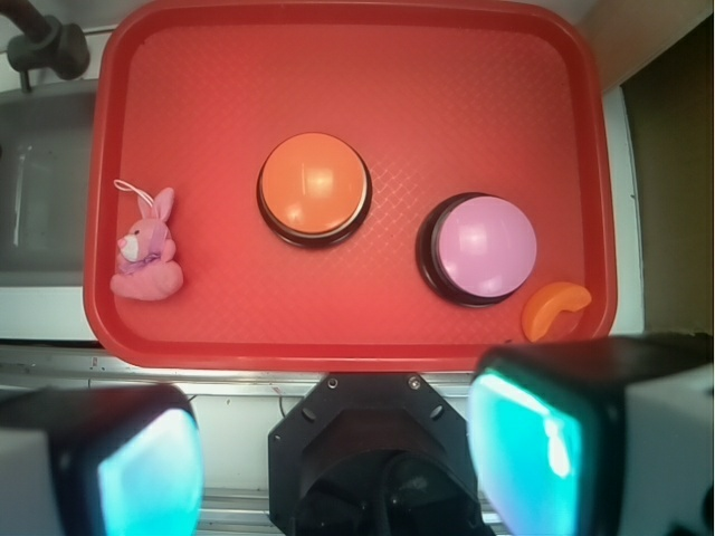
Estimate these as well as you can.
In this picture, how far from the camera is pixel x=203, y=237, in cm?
28.5 cm
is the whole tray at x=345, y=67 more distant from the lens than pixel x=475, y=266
Yes
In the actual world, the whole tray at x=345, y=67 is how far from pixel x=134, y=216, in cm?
20.6 cm
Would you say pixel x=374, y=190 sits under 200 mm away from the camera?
No
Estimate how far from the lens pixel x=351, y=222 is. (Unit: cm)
25.8 cm
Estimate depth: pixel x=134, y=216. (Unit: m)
0.282 m
